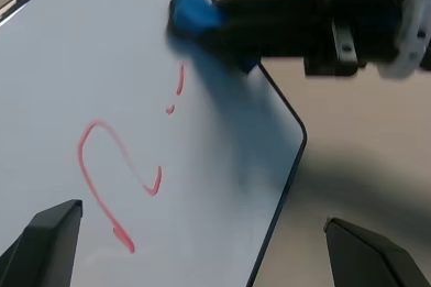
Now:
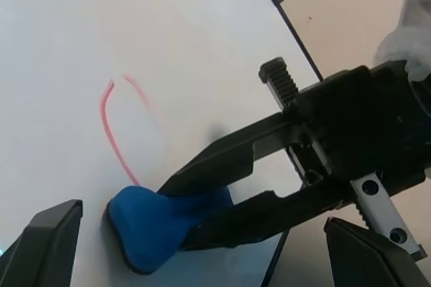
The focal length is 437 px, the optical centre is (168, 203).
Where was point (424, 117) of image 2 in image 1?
moved
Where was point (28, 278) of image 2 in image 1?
on the gripper
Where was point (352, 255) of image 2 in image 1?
on the gripper
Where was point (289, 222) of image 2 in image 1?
moved
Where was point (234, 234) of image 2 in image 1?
moved
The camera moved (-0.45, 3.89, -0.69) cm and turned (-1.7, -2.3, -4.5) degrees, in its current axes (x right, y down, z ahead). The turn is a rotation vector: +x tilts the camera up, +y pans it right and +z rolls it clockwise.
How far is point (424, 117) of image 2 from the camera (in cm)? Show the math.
Same point in image 1: it moved, so can't triangulate
Depth by eye ≈ 17.7 cm
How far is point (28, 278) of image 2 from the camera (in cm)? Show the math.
Same point in image 1: it moves with the camera, so can't triangulate
Depth by eye ≈ 8.5 cm
